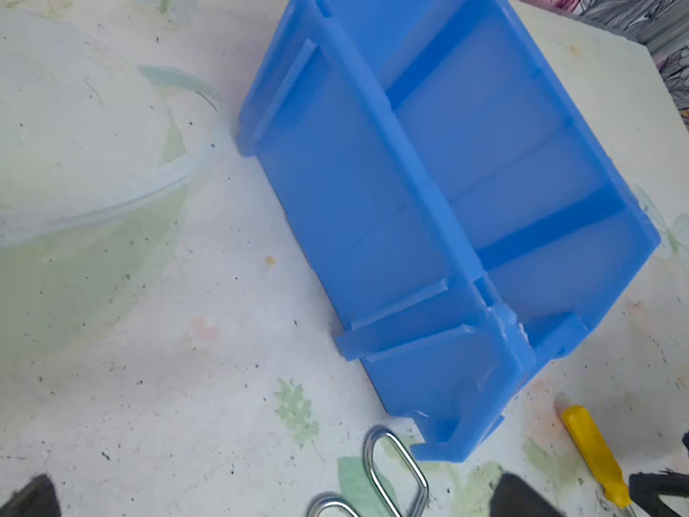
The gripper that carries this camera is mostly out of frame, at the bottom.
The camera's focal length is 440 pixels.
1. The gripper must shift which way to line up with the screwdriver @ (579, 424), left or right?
Right.
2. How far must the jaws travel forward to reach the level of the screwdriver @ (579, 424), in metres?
0.17 metres.
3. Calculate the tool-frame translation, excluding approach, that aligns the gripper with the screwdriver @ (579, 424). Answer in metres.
0.22 metres to the right and 0.15 metres down.
